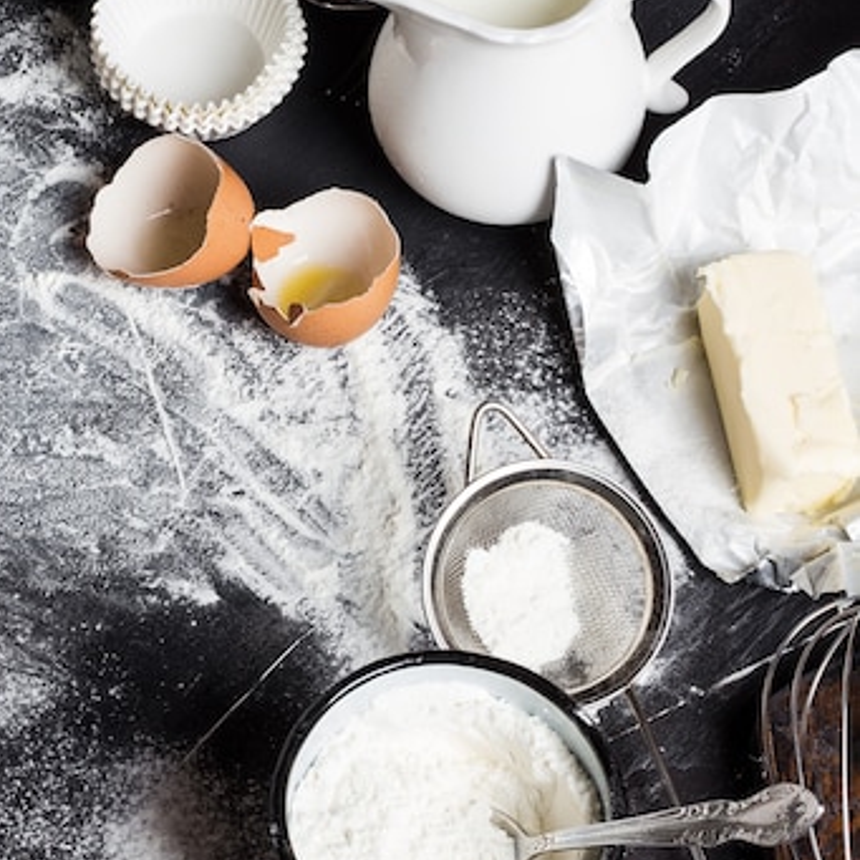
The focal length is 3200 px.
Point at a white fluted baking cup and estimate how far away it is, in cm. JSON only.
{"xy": [197, 36], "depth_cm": 99.6}
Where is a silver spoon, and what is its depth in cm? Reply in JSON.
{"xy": [677, 825], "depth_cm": 80.6}
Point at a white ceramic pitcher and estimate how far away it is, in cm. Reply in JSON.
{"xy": [518, 44], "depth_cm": 90.5}
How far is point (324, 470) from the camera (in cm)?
94.7
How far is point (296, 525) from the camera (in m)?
0.938
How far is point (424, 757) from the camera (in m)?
0.852
